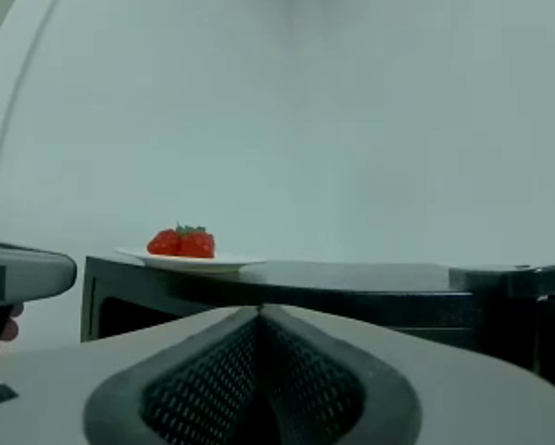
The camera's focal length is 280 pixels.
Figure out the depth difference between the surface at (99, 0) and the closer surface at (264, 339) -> 0.469 m
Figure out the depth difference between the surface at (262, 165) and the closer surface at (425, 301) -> 0.809 m
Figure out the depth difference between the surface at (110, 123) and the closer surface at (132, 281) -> 0.425 m
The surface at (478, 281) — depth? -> 0.144 m
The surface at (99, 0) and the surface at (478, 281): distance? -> 1.028 m
